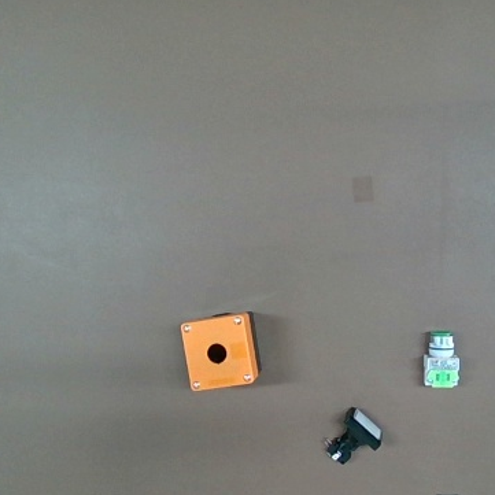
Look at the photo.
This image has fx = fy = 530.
1. What's your best estimate of how long the green-capped switch is? Measure in m.
0.065
2. For a two-finger grasp, how wide is the orange box? Measure in m.
0.077
3. Would you mind estimating how wide the green-capped switch is? Measure in m.
0.039
